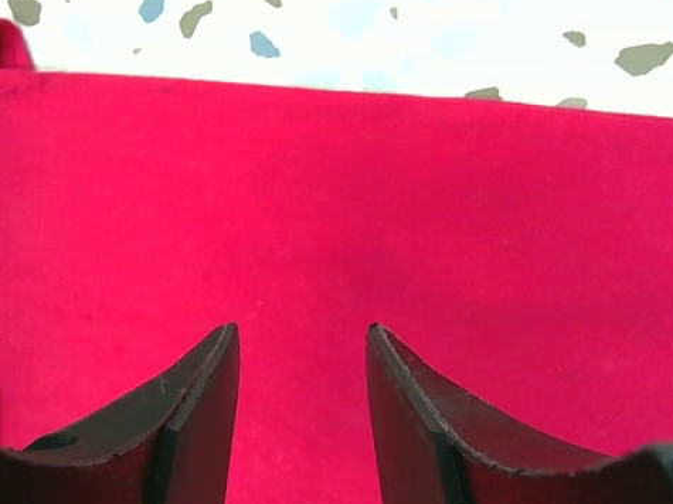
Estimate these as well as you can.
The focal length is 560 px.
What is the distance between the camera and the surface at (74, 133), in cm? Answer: 25.9 centimeters
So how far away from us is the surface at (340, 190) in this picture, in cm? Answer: 23.1 centimeters
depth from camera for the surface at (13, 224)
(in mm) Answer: 274 millimeters
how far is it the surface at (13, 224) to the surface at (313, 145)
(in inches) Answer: 6.4 inches
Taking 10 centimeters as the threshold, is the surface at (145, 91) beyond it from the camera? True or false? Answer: true
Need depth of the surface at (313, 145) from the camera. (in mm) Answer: 232 millimeters
